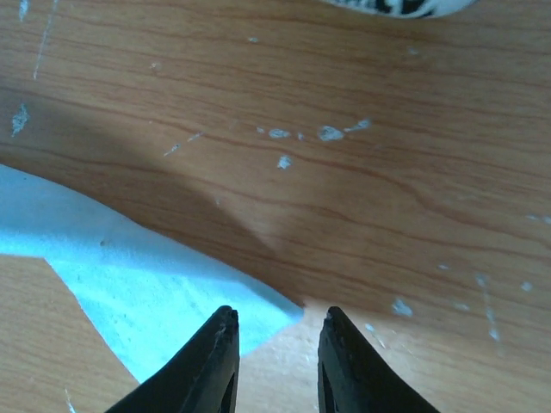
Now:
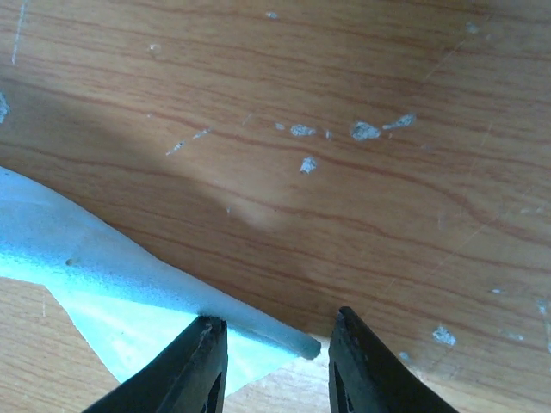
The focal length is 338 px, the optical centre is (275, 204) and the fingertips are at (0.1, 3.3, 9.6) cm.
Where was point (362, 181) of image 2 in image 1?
[328, 175]
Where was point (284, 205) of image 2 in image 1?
[264, 196]
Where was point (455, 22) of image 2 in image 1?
[398, 46]
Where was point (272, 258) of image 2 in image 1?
[255, 243]
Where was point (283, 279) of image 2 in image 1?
[264, 261]
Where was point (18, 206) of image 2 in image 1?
[49, 201]
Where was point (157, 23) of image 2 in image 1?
[158, 46]
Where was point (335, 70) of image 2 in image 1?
[304, 84]
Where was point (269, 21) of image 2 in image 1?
[250, 44]
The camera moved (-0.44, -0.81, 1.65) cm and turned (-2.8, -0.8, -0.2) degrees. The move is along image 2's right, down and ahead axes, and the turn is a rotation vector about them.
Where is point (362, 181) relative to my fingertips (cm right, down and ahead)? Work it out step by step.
Match in image 1: (328, 175)
Lens distortion: small
Corrected for the turn = (328, 175) rotated by (2.8, 0.8, 0.2) degrees = (333, 158)
Shift in x = 333 − 362 = -29 px
Pixels from centre = 333 − 275 = 58 px
Depth = (focal length × move right − pixels from centre × move ahead) ÷ shift = (338 × (-0.44) − 58 × 1.65) ÷ (-29) = (-148.72 − 95.7) ÷ (-29) = -244.42 ÷ (-29) = 8.4 cm
Right of the camera = (x − centre x) × depth ÷ focal length = (362 − 275) × 8.4 ÷ 338 = 2.2 cm
Down from the camera = (y − centre y) × depth ÷ focal length = (181 − 204) × 8.4 ÷ 338 = -0.6 cm
Offset = (right, down, depth) − fingertips = (2.2, -0.6, 8.4) − (0.1, 3.3, 9.6) = (2.1, -3.9, -1.2) cm
Would closing now pinch that exact spot? no
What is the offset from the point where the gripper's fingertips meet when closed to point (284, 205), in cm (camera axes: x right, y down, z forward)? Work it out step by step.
Match in image 1: (264, 196)
Lens distortion: small
Corrected for the turn = (264, 196) rotated by (2.8, 0.8, 0.2) degrees = (269, 179)
Shift in y = 179 − 205 = -26 px
Pixels from centre = 179 − 204 = -25 px
Depth = (focal length × move down − pixels from centre × move ahead) ÷ shift = (338 × (-0.81) − (-25) × 1.65) ÷ (-26) = (-273.78 − (-41.25)) ÷ (-26) = -232.53 ÷ (-26) = 8.9 cm
Right of the camera = (x − centre x) × depth ÷ focal length = (284 − 275) × 8.9 ÷ 338 = 0.2 cm
Down from the camera = (y − centre y) × depth ÷ focal length = (205 − 204) × 8.9 ÷ 338 = 0.0 cm
Offset = (right, down, depth) − fingertips = (0.2, 0.0, 8.9) − (0.1, 3.3, 9.6) = (0.1, -3.3, -0.7) cm
Would closing now pinch that exact spot? no
